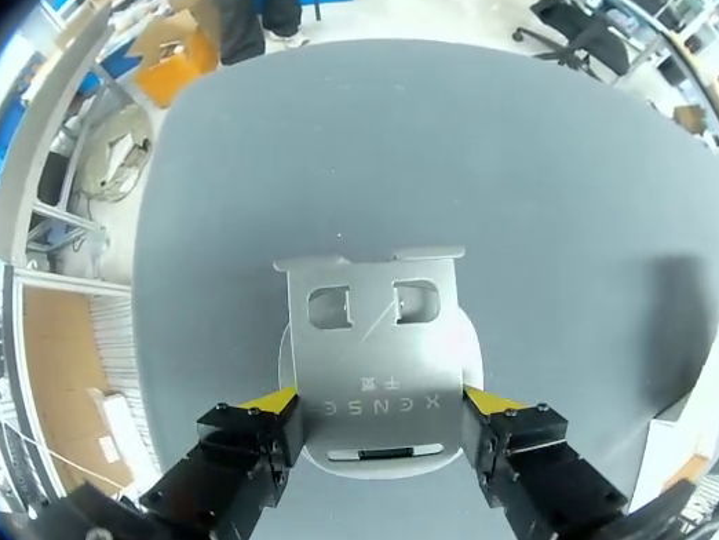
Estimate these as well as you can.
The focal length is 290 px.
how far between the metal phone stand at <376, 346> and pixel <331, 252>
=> About 11.2 centimeters.
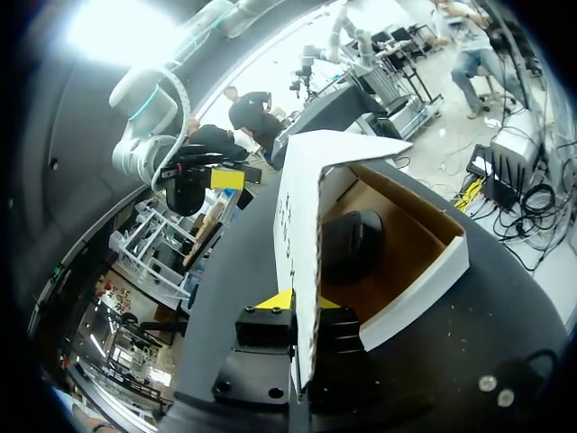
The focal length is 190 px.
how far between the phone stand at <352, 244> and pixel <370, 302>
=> About 6.6 centimeters.
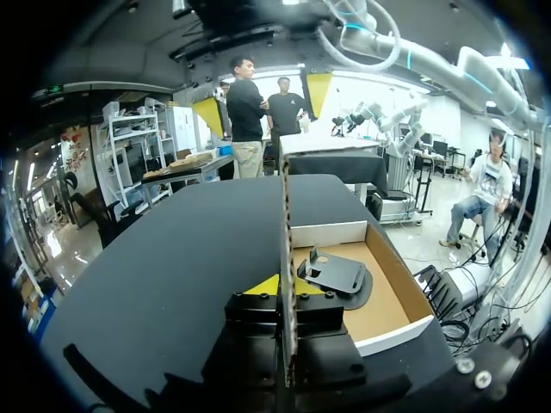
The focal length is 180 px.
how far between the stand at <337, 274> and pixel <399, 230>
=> About 172.1 centimeters.
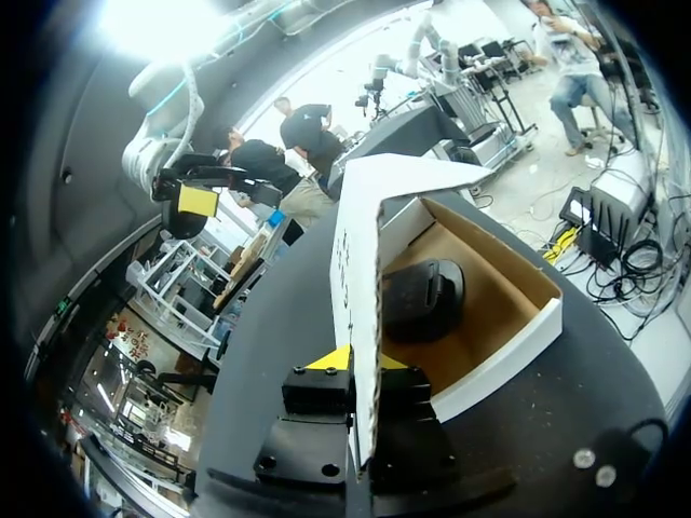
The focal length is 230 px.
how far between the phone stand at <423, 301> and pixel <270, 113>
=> About 465.9 centimeters.
